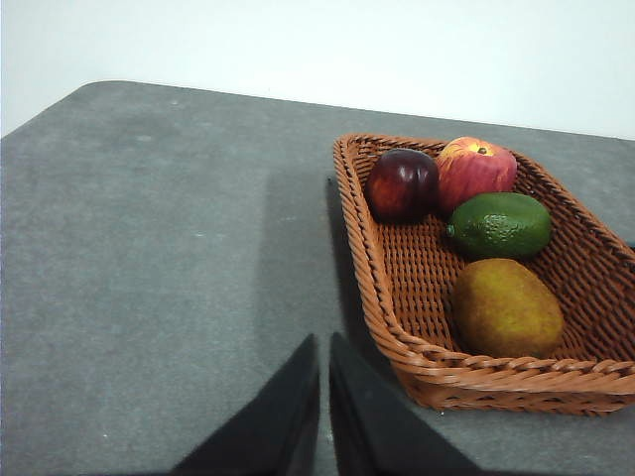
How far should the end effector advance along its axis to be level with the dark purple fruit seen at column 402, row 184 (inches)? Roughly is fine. 10
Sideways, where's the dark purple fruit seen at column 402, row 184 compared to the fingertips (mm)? right: 63
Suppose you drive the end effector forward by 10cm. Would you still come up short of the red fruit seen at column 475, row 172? Yes
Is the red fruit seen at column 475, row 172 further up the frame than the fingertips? Yes
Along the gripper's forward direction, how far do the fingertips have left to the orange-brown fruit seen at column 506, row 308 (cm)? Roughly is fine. 12
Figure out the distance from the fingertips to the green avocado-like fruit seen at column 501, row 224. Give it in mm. 257
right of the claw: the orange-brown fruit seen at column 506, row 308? Yes
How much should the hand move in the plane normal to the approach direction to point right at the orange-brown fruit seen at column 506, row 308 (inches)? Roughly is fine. right: 4, down: 2
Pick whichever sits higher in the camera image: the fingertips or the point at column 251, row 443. The fingertips
